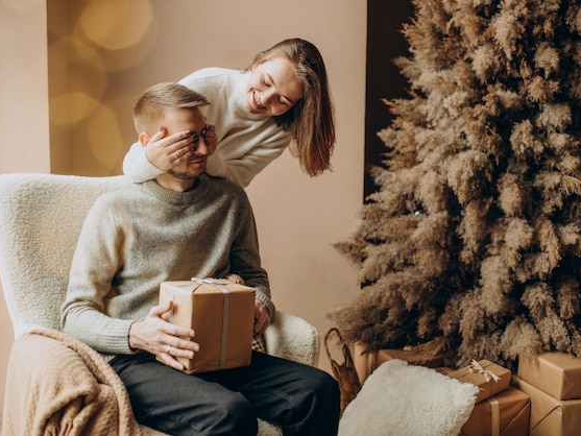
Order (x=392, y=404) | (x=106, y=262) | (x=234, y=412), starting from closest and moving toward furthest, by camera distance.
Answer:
(x=234, y=412)
(x=106, y=262)
(x=392, y=404)

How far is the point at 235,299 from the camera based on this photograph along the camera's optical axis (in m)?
1.12

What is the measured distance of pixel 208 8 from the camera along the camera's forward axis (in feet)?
7.27

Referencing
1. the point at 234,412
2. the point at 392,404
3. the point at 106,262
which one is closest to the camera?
the point at 234,412

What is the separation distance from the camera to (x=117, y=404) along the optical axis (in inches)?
40.2

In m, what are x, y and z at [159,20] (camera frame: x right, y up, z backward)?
(-0.53, 0.79, -2.18)

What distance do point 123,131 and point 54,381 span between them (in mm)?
1411

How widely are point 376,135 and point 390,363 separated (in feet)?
3.31

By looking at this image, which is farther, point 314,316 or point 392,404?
point 314,316

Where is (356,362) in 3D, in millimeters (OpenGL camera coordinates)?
(263, -578, -2170)

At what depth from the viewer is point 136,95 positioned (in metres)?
2.21

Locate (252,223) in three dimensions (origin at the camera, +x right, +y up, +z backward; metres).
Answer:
(-0.10, -0.02, -1.52)

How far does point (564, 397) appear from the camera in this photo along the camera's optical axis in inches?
64.1

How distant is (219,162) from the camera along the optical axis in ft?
4.88

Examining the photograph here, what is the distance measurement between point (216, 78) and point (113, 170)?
91 centimetres

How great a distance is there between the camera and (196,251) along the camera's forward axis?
138cm

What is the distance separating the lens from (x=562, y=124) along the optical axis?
168 cm

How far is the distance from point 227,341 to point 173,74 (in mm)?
1420

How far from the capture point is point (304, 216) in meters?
2.36

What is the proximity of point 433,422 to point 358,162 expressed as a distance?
1.17 metres

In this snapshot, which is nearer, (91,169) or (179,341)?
(179,341)

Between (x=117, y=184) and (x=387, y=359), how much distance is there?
1105mm

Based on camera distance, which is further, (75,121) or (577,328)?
(75,121)
